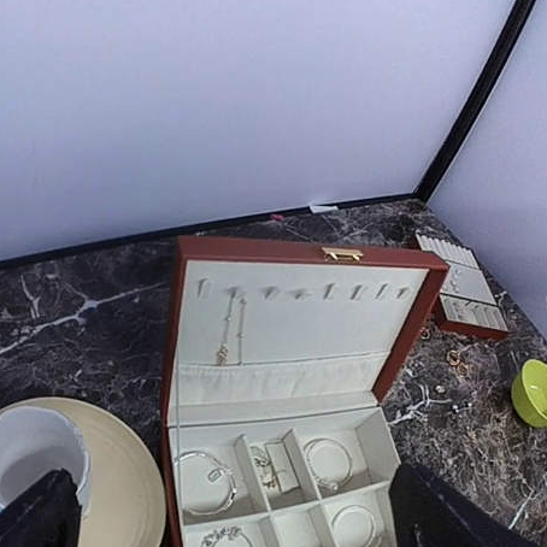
Q1. Which is closer to the tips of the gripper's fingers, the beige saucer at (123, 525) or the box at (292, 336)?
(a) the beige saucer
(b) the box
A1. b

Q2. Is my hand over to the left of the mug at (33, 441)?
(a) No
(b) Yes
A2. a

Q3. Which way in the image, up or down, should the robot move the mug at (33, 441) to put it at the box at (292, 336)?
(a) up
(b) down
A3. a

